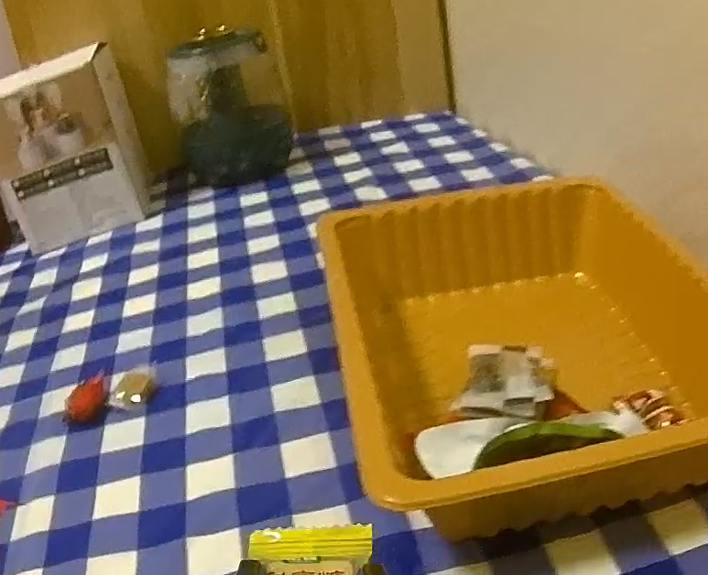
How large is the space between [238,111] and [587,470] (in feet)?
1.81

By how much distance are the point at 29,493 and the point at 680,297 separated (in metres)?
0.40

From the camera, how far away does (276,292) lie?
520 millimetres

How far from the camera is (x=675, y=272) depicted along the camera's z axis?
0.37 m

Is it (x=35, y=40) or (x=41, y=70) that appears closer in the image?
(x=41, y=70)

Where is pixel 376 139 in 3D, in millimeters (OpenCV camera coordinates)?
(28, -174, 794)

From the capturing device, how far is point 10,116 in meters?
0.61

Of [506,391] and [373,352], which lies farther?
[373,352]

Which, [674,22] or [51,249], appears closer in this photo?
[674,22]

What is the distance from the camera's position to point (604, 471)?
26.1cm

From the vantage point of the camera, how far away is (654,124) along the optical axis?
47.0 cm

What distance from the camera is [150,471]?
364 millimetres

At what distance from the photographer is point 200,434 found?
387mm

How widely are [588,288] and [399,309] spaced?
5.28 inches

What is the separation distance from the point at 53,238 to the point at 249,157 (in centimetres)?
22.3

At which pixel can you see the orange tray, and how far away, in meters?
(707, 296), 0.339 meters

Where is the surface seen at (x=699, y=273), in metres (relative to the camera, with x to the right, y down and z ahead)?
(0.192, -0.015, 0.350)

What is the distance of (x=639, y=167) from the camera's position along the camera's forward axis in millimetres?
504
